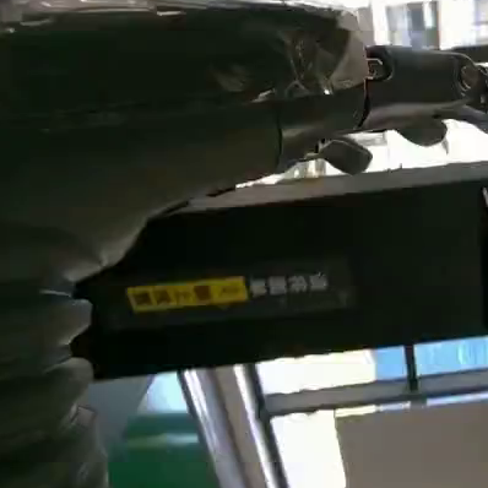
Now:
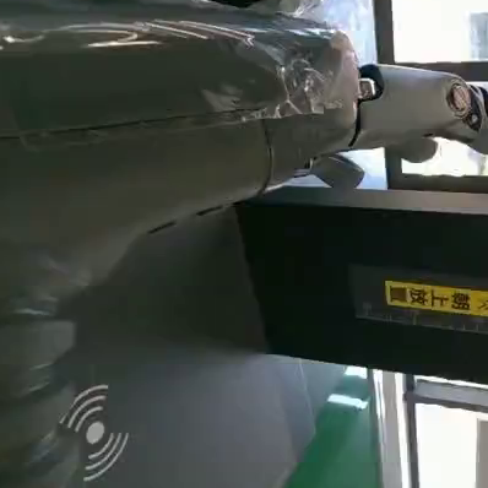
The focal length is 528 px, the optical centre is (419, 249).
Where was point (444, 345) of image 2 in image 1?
[200, 336]
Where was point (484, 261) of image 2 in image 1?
[214, 252]
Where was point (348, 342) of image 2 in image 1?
[109, 355]
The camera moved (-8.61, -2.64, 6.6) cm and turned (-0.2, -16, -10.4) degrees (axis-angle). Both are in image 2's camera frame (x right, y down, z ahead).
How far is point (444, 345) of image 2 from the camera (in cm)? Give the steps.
Same point in image 1: (200, 336)
Lens distortion: small
Without the rotation = (200, 336) rotated by (0.2, 16, 10.4) degrees = (347, 303)
Shift in x = 347 - 444 = -97 px
Pixels from centre = 347 - 419 = -72 px
Depth = (focal length * move right - pixels from centre * move ahead) / shift = (528 * (-8.61) - (-72) * 6.6) / (-97) = (-4546.08 - (-475.2)) / (-97) = -4070.88 / (-97) = 42.0 cm
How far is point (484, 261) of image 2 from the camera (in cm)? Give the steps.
Same point in image 1: (214, 252)
Lens distortion: small
Without the rotation = (214, 252) rotated by (0.2, 16, 10.4) degrees = (373, 228)
Shift in x = 373 - 484 = -111 px
Pixels from centre = 373 - 419 = -46 px
Depth = (focal length * move right - pixels from centre * move ahead) / shift = (528 * (-8.61) - (-46) * 6.6) / (-111) = (-4546.08 - (-303.6)) / (-111) = -4242.48 / (-111) = 38.2 cm
